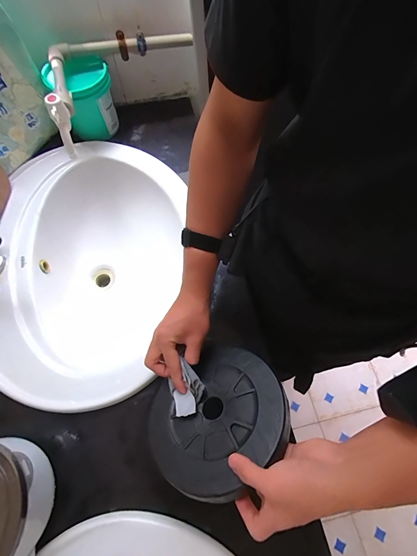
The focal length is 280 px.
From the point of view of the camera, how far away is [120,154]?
0.64m

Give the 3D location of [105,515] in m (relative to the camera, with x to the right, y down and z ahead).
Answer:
(-0.137, 0.317, 0.372)

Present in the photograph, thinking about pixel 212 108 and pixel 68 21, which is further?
pixel 68 21

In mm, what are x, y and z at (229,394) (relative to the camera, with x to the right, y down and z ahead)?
(28, 155, 370)

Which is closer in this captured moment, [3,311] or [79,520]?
[79,520]

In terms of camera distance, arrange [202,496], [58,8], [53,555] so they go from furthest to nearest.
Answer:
[58,8] > [53,555] > [202,496]

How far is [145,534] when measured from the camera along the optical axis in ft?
1.18

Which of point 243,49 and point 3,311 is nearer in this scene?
point 243,49

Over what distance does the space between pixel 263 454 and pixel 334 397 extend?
999 mm

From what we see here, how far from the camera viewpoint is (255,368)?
0.38m

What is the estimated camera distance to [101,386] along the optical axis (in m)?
0.43

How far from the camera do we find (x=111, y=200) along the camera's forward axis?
0.66 metres

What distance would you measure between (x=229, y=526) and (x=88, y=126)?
0.76m

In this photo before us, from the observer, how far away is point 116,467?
0.41 metres

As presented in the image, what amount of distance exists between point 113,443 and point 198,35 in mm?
747

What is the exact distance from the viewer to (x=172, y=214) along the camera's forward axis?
749mm

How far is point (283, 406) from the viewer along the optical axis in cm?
33.7

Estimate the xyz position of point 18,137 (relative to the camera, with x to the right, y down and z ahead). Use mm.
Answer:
(-396, -293, 582)

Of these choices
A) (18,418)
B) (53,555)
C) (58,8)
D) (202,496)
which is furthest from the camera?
(58,8)

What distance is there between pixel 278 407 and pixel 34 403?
13.95 inches

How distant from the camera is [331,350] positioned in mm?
452

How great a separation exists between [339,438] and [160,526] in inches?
37.86

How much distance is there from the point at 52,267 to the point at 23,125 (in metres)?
0.30
